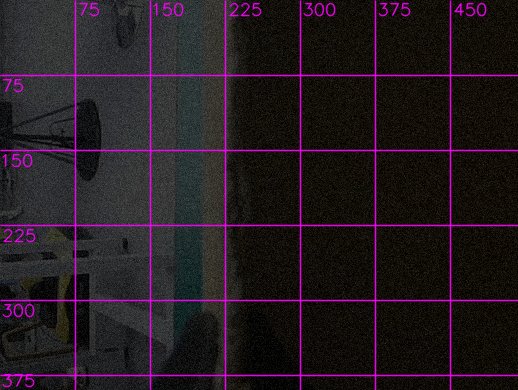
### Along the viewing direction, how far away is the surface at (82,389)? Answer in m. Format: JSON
{"value_m": 3.27}

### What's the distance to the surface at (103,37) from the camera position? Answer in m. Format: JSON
{"value_m": 3.09}

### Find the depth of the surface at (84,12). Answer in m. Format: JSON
{"value_m": 3.31}

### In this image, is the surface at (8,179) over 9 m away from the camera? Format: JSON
{"value": false}

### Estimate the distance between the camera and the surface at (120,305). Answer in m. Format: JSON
{"value_m": 2.80}

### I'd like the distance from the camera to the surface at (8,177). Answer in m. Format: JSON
{"value_m": 4.26}

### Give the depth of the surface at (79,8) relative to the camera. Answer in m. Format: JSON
{"value_m": 3.38}

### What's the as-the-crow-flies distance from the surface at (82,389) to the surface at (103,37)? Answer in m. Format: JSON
{"value_m": 1.95}

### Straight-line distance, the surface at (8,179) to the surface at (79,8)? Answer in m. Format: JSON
{"value_m": 1.54}

